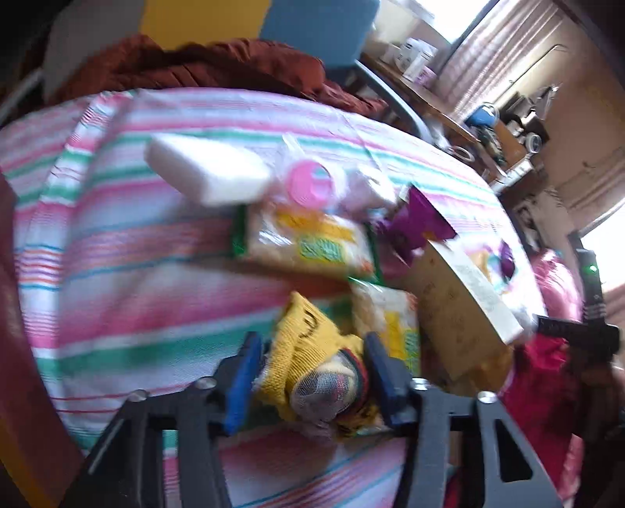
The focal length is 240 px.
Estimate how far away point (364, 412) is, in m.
0.089
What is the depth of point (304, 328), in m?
0.107
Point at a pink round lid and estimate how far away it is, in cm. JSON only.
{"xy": [309, 186], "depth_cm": 14.6}
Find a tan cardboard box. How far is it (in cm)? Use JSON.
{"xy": [467, 323], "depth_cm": 13.7}
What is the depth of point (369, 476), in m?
0.117
